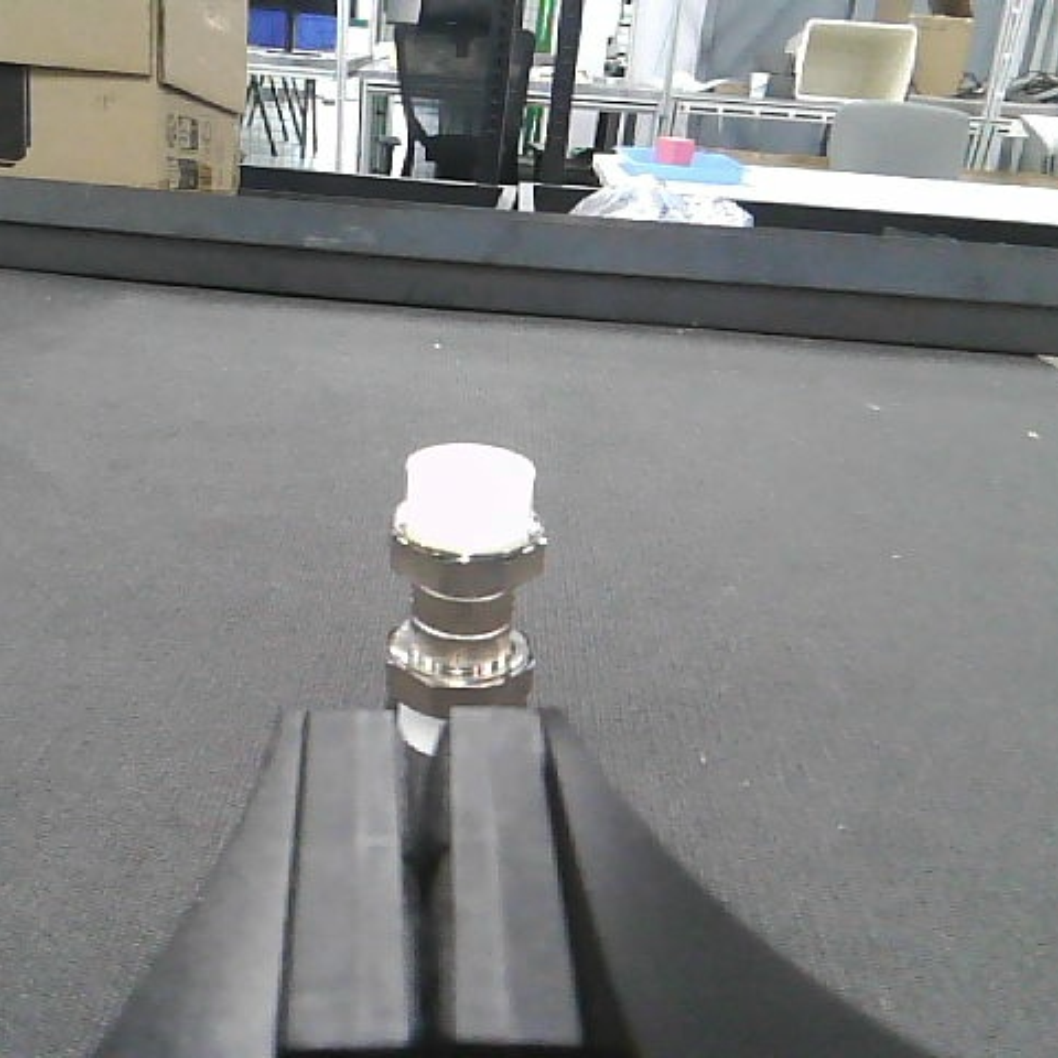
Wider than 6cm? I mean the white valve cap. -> no
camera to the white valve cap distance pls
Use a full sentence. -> The photo places the white valve cap at a depth of 31.9cm.
